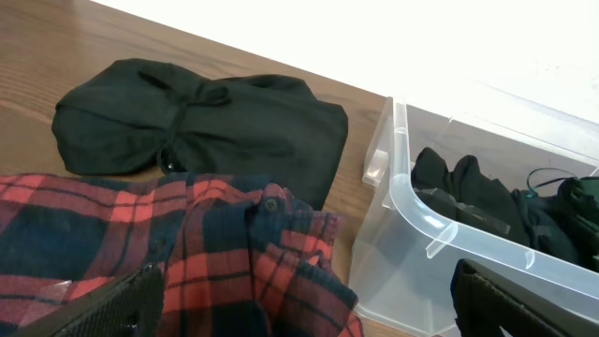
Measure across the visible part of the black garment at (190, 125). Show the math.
Real size: about 28.9 cm
Endpoints: (57, 106), (342, 148)
Apparent size = sqrt((342 - 57)^2 + (148 - 106)^2) = 288 px
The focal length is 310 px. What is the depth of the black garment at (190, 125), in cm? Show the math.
Depth = focal length * real size / apparent size = 310 * 28.9 / 288 = 31.1 cm
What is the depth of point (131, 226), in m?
0.21
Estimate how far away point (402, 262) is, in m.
0.20
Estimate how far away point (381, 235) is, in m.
0.20
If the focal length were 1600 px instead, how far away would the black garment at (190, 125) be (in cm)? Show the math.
Depth = focal length * real size / apparent size = 1600 * 28.9 / 288 = 160.6 cm
